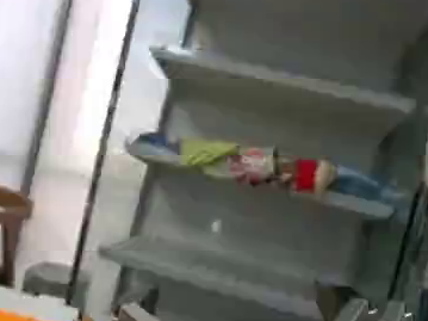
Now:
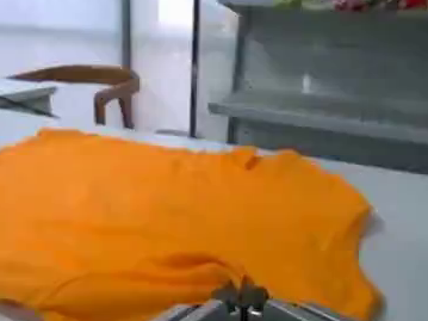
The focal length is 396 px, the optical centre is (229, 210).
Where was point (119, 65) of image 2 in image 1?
[15, 187]
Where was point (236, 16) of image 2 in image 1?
[144, 166]
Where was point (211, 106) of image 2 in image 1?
[103, 251]
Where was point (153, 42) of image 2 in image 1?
[59, 173]
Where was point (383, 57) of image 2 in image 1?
[278, 226]
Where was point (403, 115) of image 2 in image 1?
[293, 283]
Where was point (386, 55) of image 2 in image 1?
[281, 224]
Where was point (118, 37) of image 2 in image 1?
[22, 161]
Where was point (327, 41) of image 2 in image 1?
[228, 203]
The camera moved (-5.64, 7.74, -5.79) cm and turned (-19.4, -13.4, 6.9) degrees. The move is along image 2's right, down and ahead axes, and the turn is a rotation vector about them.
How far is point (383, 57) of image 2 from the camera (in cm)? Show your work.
In image 1: (278, 226)
Lens distortion: small
Without the rotation = (278, 226) rotated by (19.4, 13.4, -6.9) degrees = (376, 72)
Shift in y = 72 - 57 = 15 px
Pixels from centre = 72 - 210 = -138 px
Depth = (focal length × move down - pixels from centre × move ahead) / shift = (396 × 7.74 - (-138) × (-5.79)) / 15 = (3065.04 - 799.02) / 15 = 2266.02 / 15 = 151.1 cm
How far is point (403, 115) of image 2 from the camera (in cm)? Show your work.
In image 1: (293, 283)
Lens distortion: small
Without the rotation = (293, 283) rotated by (19.4, 13.4, -6.9) degrees = (395, 133)
Shift in y = 133 - 115 = 18 px
Pixels from centre = 133 - 210 = -77 px
Depth = (focal length × move down - pixels from centre × move ahead) / shift = (396 × 7.74 - (-77) × (-5.79)) / 18 = (3065.04 - 445.83) / 18 = 2619.21 / 18 = 145.5 cm
